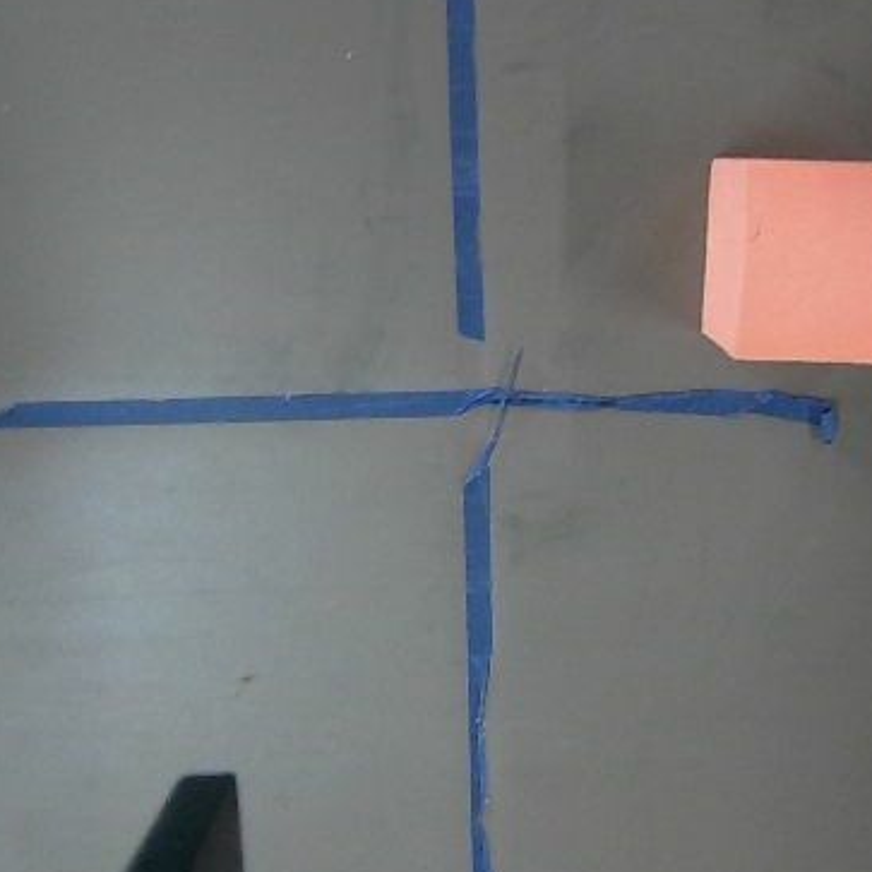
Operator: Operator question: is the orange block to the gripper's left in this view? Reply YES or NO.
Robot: NO
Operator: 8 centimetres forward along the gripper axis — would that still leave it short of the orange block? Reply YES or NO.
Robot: YES
